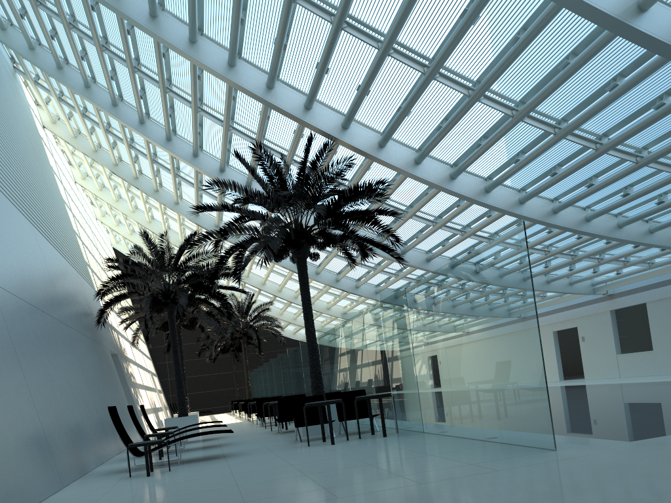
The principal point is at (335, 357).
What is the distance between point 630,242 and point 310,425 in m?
10.0

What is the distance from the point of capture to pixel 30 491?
7.13m

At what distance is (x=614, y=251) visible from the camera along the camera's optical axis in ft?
59.9

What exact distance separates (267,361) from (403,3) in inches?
1390

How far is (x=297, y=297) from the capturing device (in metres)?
31.5

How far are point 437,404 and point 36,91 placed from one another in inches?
793

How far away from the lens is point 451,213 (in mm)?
15960

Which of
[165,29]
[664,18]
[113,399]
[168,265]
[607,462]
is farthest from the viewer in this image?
[168,265]

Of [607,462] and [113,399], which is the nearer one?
[607,462]

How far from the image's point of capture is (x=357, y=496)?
525 centimetres

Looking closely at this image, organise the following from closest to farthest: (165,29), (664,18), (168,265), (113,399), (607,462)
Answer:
(607,462) → (664,18) → (165,29) → (113,399) → (168,265)

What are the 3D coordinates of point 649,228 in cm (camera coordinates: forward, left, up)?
(1509, -830, 342)

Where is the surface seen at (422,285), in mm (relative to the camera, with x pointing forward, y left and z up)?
(9570, -1465, 1216)

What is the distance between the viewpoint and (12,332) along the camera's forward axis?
874 cm

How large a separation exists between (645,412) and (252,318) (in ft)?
85.0

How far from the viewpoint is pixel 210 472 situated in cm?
830

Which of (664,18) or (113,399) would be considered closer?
(664,18)

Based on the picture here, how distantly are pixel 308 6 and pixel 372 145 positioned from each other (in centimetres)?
373

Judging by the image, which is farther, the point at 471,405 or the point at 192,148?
the point at 192,148

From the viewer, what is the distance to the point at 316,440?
11328 mm

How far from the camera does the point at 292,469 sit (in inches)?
296

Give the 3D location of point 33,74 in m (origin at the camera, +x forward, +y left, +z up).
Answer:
(20.65, 10.91, 10.25)

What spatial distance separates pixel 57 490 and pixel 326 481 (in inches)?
175
